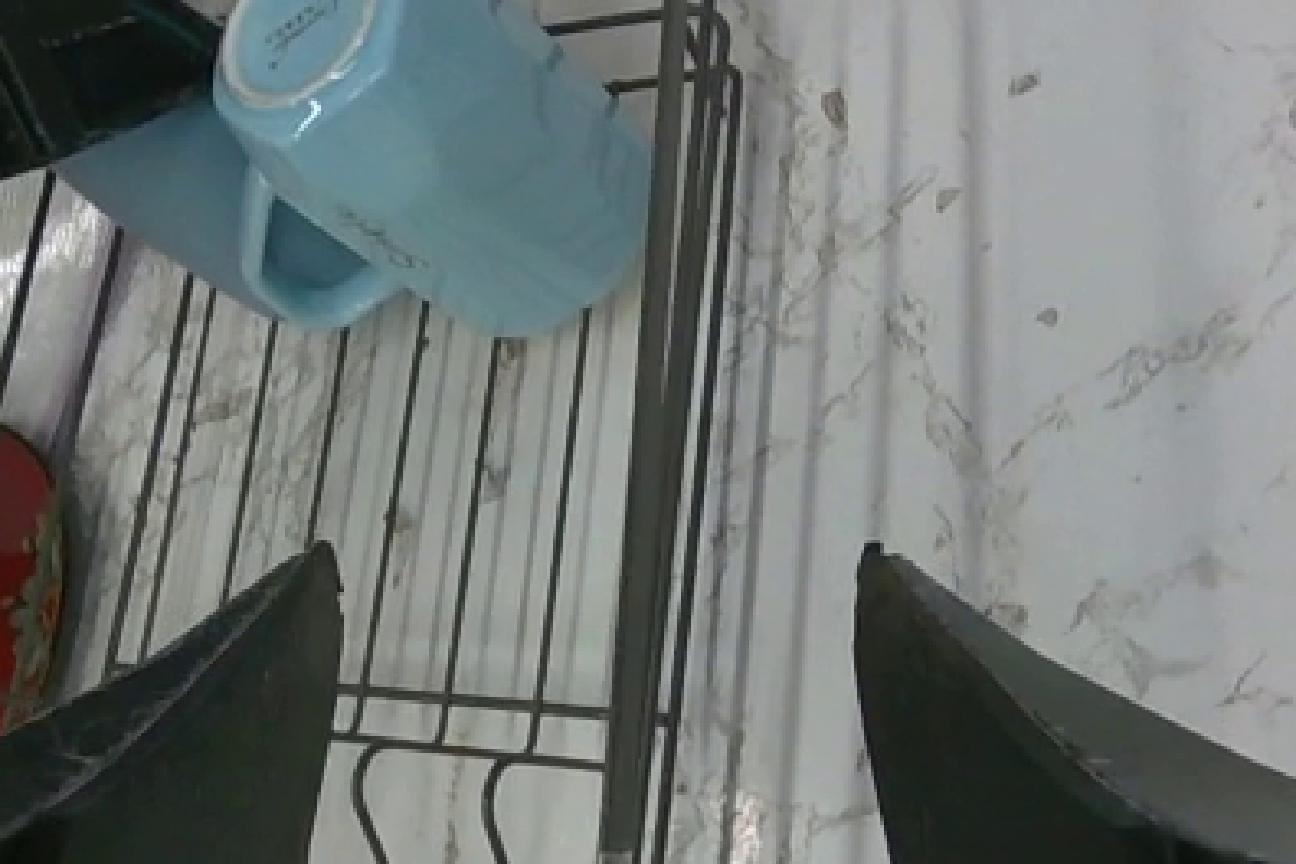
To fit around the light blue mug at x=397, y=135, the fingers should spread 11.8 cm.
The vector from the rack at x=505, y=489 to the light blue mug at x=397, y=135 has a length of 13.6 cm.
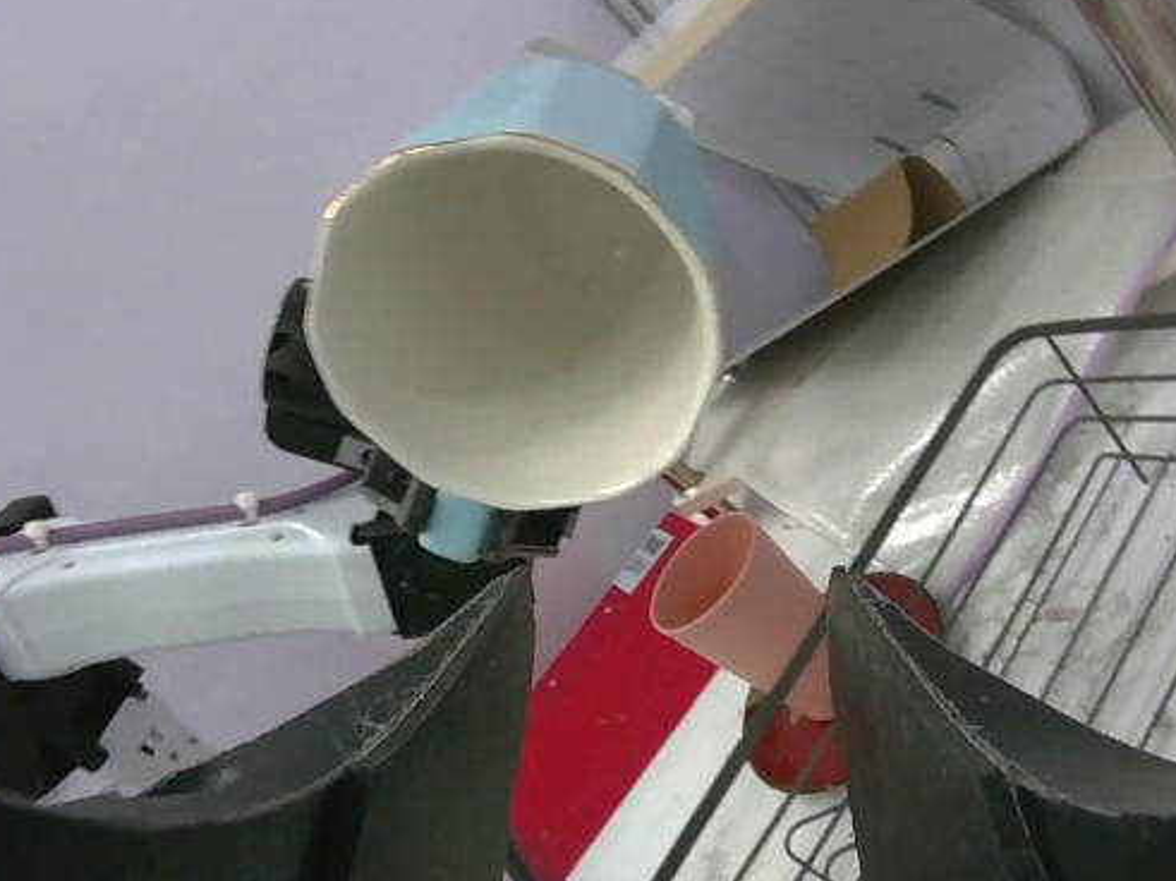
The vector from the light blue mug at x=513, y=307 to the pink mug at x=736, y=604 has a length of 34.2 cm.
